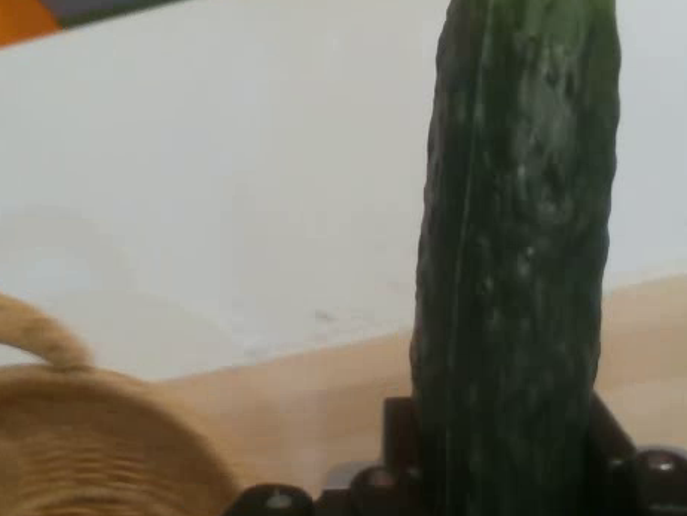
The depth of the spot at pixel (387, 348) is 43.2 cm.
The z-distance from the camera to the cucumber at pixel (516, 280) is 14.3 cm.
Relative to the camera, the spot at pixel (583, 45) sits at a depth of 14.1 cm.
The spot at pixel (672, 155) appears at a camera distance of 47.3 cm.
